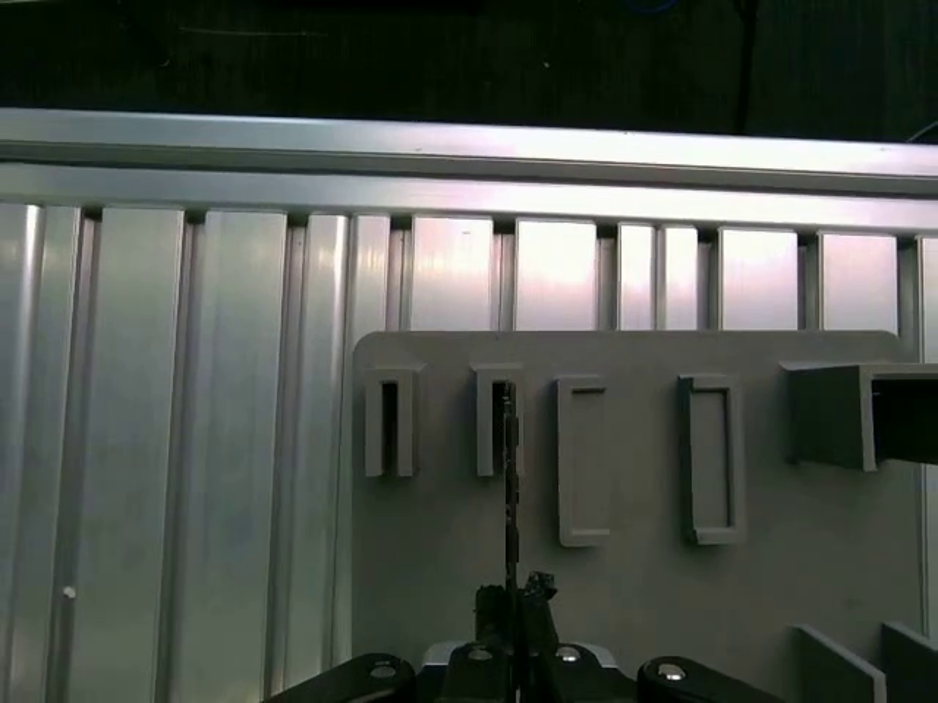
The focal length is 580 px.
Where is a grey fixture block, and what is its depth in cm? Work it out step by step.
Location: (861, 416)
Opposite edges: (862, 363), (862, 469)
Apparent span = 469 - 363 = 106 px
Actual span ≈ 3.2 cm
Depth = focal length × actual span / apparent span = 580 × 3.2 / 106 = 17.5 cm
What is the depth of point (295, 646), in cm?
21.2
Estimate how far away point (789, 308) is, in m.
0.221
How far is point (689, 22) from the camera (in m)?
1.071
